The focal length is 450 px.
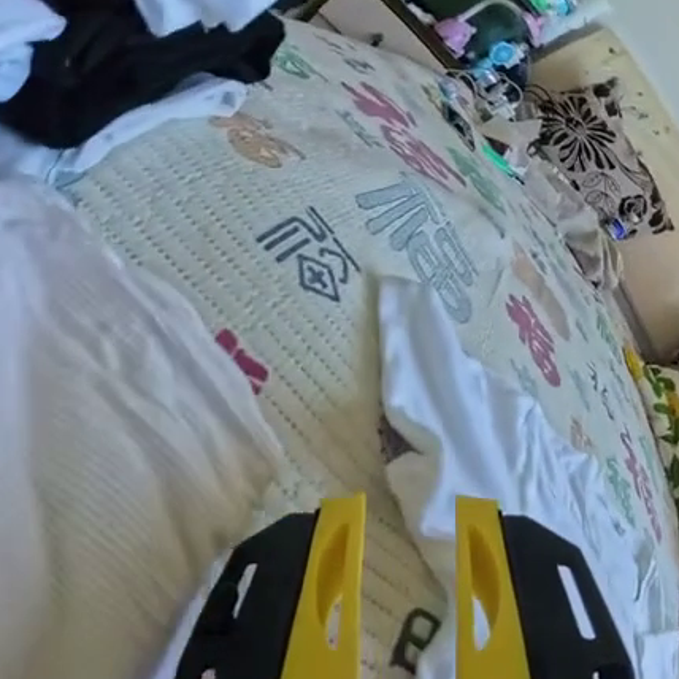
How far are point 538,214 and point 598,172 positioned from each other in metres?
0.600

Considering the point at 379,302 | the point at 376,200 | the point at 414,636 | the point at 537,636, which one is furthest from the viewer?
the point at 376,200

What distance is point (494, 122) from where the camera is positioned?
4.332 ft

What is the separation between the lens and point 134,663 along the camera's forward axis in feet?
0.286

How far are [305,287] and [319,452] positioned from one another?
111 millimetres

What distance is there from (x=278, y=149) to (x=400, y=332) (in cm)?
17.9

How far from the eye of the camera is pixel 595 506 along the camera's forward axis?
1.497 ft

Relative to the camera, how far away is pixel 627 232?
166.1 centimetres

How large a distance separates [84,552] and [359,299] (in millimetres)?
258

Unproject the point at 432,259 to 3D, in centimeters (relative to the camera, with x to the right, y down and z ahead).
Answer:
(9.3, -8.5, 46.5)

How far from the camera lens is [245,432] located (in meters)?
0.151

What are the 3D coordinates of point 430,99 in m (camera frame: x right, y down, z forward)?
(0.182, -0.562, 0.974)

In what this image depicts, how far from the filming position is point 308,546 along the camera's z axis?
0.093 metres

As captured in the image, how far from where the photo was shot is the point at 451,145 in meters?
0.876

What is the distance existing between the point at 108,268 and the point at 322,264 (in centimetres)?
18.3

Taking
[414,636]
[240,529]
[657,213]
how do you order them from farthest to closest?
[657,213]
[414,636]
[240,529]

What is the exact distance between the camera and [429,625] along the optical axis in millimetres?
207

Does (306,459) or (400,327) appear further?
(400,327)

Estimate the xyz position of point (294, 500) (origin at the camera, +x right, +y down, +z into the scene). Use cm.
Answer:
(-2.3, 7.7, 20.8)

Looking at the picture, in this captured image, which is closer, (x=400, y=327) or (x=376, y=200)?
(x=400, y=327)

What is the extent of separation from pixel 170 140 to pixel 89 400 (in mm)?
228

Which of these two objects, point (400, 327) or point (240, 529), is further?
point (400, 327)

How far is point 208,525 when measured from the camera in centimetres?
12.4
